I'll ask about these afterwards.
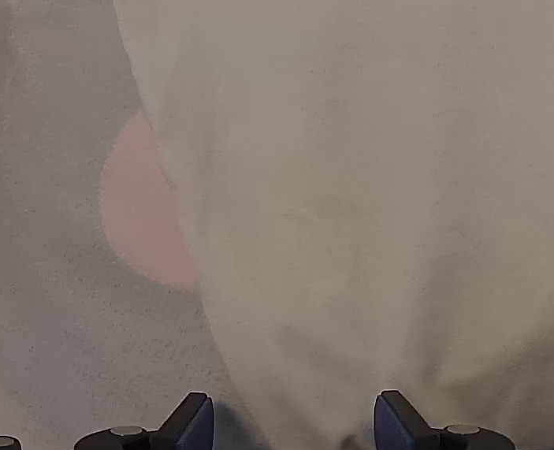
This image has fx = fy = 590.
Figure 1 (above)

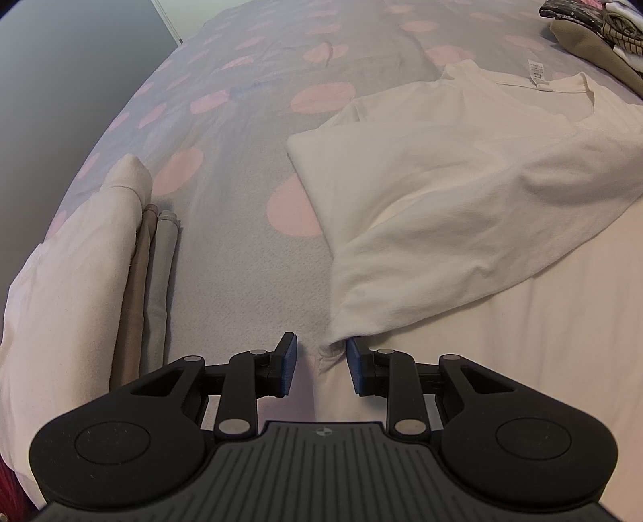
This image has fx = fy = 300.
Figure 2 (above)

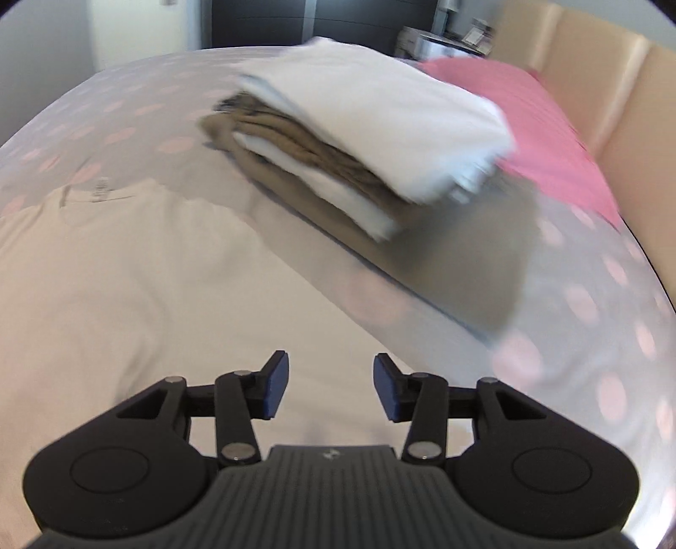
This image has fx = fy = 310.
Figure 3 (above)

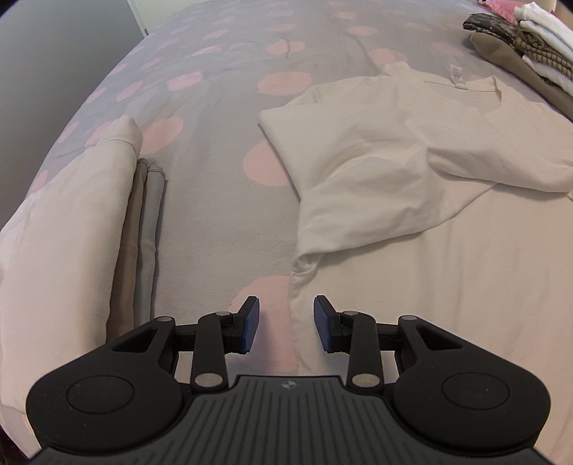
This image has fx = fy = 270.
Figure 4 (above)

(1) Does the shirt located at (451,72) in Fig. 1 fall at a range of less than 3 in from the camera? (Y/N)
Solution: N
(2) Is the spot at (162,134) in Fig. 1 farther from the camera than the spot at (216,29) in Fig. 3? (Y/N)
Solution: N
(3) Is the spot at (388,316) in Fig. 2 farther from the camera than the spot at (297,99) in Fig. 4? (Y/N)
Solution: N
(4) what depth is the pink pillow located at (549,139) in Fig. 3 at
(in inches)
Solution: 21.1
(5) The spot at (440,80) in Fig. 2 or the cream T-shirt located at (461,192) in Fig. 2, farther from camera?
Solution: spot at (440,80) in Fig. 2
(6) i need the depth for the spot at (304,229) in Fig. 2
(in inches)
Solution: 8.4
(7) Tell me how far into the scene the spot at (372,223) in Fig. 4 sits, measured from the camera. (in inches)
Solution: 7.4
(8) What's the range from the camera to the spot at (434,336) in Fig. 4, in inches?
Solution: 3.1
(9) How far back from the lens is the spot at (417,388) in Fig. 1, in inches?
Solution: 6.4
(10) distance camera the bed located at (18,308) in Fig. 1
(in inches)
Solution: 8.0
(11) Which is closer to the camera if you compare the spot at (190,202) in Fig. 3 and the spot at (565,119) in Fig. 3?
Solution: spot at (190,202) in Fig. 3
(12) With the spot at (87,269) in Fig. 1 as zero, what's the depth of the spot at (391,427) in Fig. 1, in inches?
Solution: -3.0
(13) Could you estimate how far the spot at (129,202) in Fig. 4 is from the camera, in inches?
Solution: 8.1
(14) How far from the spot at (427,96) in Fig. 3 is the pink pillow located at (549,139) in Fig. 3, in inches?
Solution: 17.2
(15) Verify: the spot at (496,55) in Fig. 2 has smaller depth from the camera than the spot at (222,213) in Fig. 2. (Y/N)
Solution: N
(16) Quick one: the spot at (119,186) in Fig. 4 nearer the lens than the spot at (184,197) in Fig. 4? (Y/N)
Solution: Y
